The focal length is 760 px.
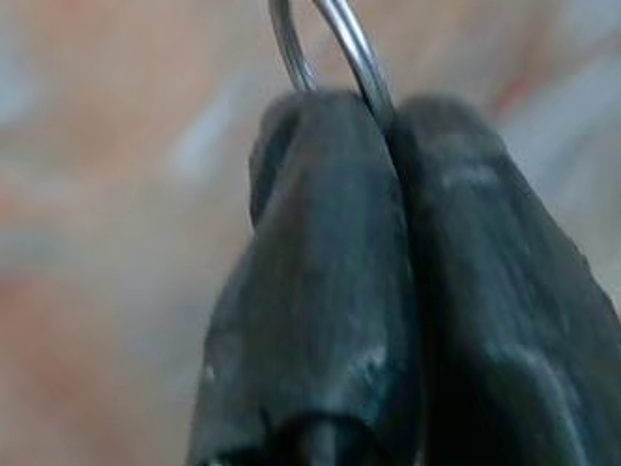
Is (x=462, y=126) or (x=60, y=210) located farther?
(x=60, y=210)

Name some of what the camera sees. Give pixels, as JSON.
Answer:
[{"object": "thin metal key ring", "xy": [326, 30]}]

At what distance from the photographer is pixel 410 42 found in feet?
0.57

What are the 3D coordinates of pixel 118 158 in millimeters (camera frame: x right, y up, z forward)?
(-44, 17, 174)

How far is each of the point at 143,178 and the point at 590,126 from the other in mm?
115

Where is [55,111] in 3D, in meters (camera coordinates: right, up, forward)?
(-0.056, 0.027, 0.166)

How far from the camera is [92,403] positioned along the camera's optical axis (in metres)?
0.21

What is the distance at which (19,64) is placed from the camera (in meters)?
0.16

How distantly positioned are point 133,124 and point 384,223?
0.12 m

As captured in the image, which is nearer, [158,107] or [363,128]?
[363,128]

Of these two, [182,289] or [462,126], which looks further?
[182,289]

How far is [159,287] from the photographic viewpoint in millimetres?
192

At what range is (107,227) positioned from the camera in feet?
0.60

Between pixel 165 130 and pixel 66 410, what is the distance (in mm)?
82

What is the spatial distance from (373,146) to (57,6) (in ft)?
0.35

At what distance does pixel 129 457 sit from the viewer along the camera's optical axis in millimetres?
217

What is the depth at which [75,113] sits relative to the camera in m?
0.17

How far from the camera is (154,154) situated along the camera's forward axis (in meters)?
0.17
